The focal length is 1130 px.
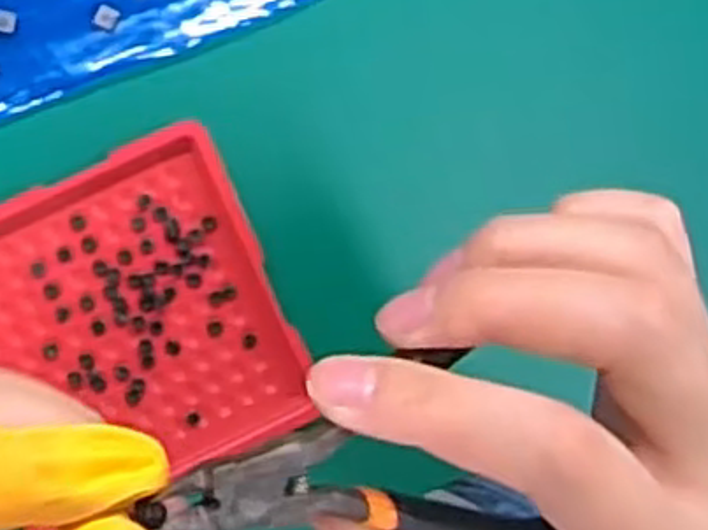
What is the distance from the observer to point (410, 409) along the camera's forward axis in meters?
0.203

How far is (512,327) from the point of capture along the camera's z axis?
0.209 metres

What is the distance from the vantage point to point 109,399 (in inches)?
13.59

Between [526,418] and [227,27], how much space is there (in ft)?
0.623

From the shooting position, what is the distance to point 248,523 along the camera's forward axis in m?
0.196

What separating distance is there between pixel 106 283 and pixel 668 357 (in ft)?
0.635

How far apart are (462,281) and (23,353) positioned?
175 mm

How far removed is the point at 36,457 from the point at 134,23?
0.643 ft

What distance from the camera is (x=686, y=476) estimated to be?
0.712ft

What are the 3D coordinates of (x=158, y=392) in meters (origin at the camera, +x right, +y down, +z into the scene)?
(-0.061, 0.040, 0.350)

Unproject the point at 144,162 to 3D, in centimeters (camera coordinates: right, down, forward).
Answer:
(-6.4, -3.1, 33.9)

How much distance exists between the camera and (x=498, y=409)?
0.200 meters

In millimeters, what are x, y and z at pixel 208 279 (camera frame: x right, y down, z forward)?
(-46, 5, 352)

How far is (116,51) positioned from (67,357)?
0.095 m

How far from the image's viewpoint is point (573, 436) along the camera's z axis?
199mm

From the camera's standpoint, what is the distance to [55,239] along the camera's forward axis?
341 mm

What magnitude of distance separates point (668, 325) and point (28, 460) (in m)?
0.111

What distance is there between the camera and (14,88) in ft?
1.098
